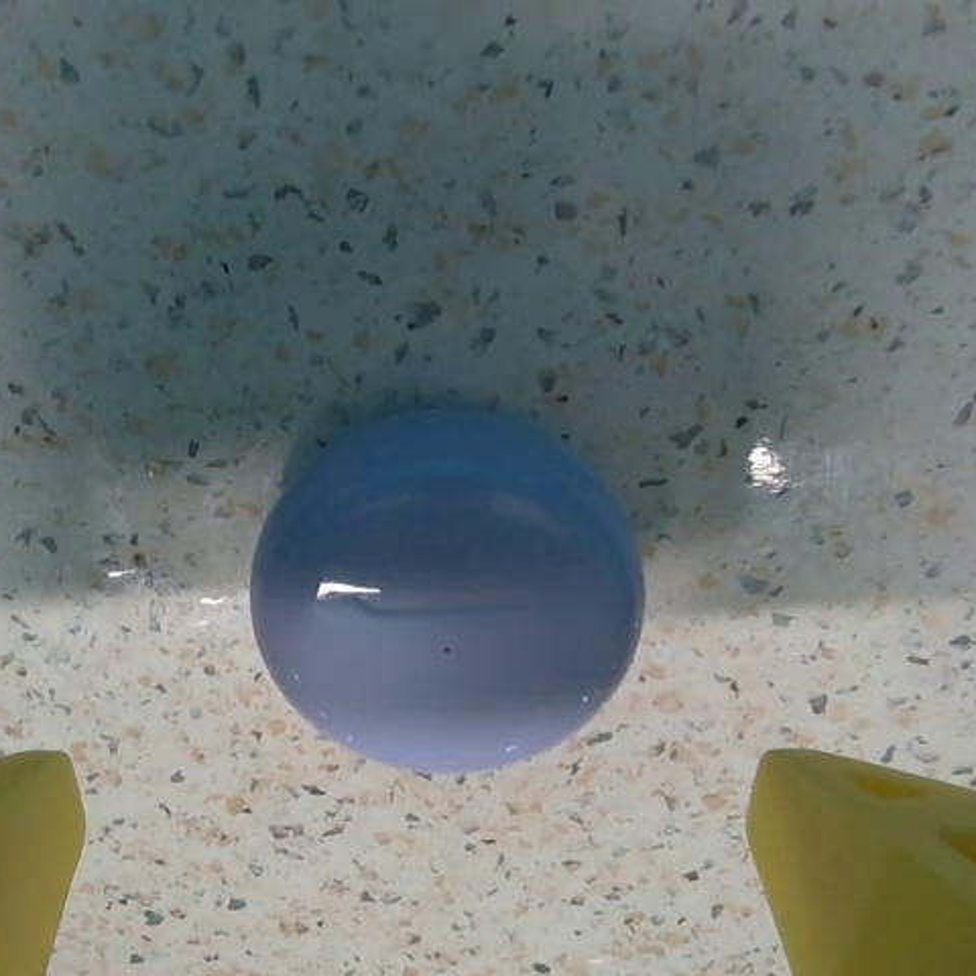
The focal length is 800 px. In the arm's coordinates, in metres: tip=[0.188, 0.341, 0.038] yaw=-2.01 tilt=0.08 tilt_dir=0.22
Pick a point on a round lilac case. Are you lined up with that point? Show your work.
Round lilac case: pixel (448, 588)
Spot straight below the gripper: (416, 733)
Offset right in the image ≈ 0.005 m
Offset up in the image ≈ 0.021 m
Image right, in the arm's axes = (cos(yaw), sin(yaw)) = (cos(-2.01), sin(-2.01)) = (-0.425, -0.905)
Image up, in the arm's axes = (-sin(yaw), cos(yaw)) = (0.905, -0.425)
Move = offset right * image right + offset up * image up = 0.005 * (-0.425, -0.905) + 0.021 * (0.905, -0.425) = (0.017, -0.013) m
Goal = tip + move = (0.188, 0.341) + (0.017, -0.013) = (0.205, 0.328) m
Distance to move = sqrt(0.017^2 + (-0.013)^2) = 0.021 m
Lined up (within 0.02 m)? 0.021 >= 0.02, so no
